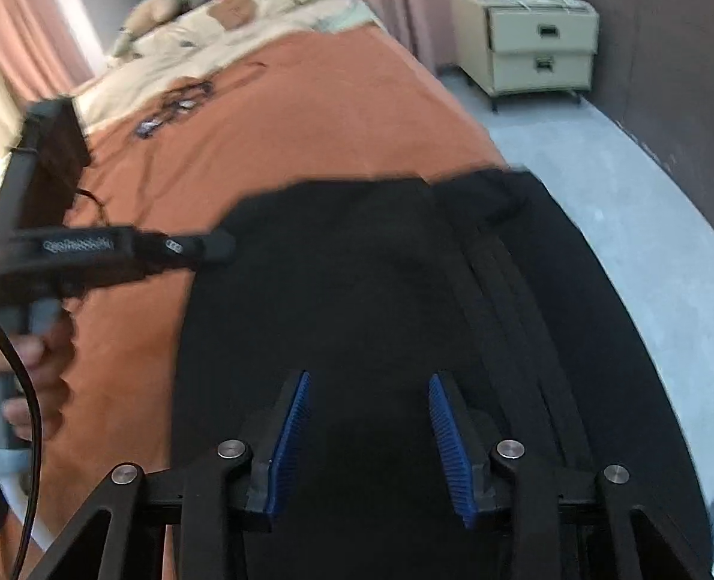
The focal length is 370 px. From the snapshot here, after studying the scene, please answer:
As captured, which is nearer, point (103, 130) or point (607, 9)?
point (103, 130)

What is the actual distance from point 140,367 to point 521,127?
136.7cm

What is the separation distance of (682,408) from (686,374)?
7.8 centimetres

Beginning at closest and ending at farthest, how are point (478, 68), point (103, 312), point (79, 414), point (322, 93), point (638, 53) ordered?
point (79, 414) < point (103, 312) < point (322, 93) < point (638, 53) < point (478, 68)

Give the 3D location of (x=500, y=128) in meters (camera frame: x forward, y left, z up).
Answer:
(1.204, -0.510, 0.581)

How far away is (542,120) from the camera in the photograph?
47.12 inches

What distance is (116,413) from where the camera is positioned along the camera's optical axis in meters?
0.231

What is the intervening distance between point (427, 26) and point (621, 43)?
2.896 feet

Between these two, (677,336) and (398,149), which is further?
(677,336)

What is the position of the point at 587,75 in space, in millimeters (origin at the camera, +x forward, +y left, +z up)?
(1098, -886, 844)

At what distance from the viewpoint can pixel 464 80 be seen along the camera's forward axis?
4.922 ft

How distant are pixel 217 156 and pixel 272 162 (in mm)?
92

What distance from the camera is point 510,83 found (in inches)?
46.50

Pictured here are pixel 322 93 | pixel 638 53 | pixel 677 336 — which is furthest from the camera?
pixel 638 53

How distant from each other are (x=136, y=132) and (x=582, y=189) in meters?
1.132

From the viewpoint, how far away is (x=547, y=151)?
1081mm

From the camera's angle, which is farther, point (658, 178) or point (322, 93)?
point (658, 178)

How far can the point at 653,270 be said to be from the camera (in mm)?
741

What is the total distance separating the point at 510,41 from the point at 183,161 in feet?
3.889

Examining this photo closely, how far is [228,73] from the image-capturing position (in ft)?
2.025

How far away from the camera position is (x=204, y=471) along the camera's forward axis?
7.2 centimetres

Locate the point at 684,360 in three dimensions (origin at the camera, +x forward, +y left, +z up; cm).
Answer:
(59.3, -72.1, -15.5)

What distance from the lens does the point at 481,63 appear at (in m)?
1.232
